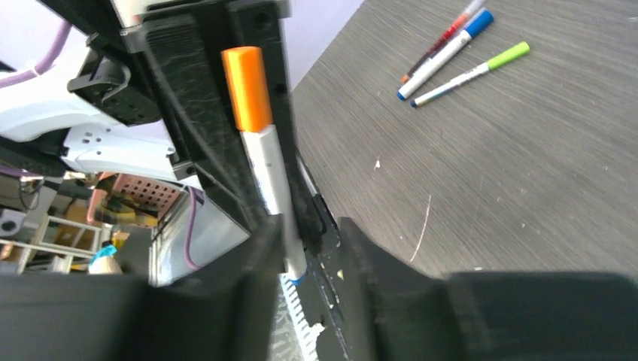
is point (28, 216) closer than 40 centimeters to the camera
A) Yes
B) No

B

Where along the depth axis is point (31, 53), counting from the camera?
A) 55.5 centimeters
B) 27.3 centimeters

A

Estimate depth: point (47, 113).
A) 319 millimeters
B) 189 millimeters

A

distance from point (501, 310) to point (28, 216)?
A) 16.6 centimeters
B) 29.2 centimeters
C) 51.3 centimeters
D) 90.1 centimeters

D

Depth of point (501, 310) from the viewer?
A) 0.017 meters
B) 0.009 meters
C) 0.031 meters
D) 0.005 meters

C

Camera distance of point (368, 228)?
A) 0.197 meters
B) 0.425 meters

B

